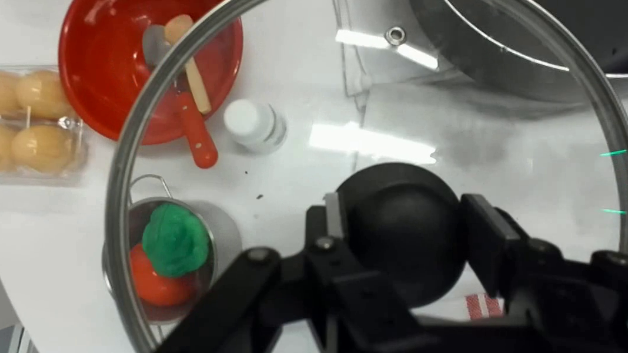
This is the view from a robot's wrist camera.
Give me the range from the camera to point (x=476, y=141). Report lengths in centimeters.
36.2 centimeters
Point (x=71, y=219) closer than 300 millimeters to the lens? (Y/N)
N
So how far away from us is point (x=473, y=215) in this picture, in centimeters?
15.1 centimeters
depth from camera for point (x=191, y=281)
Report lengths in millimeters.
357 millimeters
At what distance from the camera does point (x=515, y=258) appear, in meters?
0.119 meters
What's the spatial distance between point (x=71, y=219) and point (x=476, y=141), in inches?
15.6 inches
